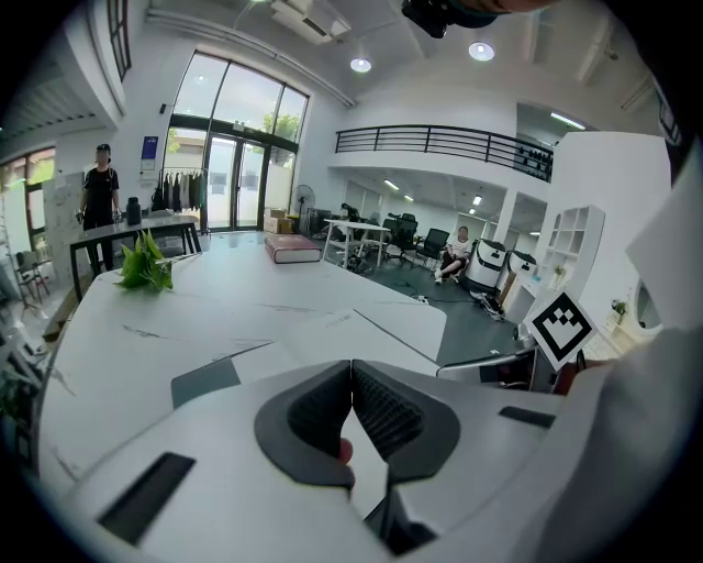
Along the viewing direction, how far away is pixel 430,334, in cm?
30 cm
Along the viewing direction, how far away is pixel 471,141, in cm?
275 cm
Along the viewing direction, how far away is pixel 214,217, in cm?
332 cm
